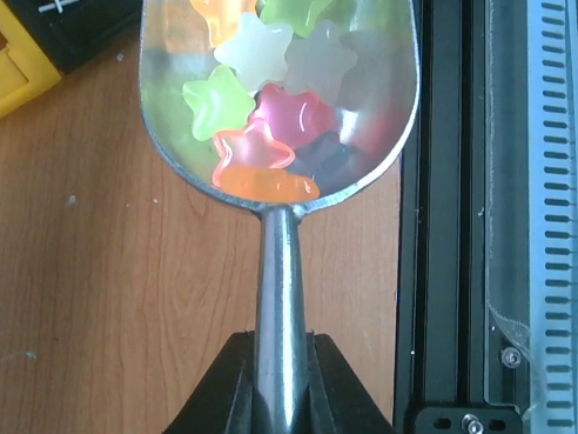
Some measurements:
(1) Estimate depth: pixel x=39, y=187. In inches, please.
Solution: 11 in
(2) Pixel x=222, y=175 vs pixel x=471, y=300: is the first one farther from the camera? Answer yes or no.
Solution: no
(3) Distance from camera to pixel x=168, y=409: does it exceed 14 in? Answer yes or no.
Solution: no
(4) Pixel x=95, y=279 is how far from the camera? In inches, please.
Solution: 11 in
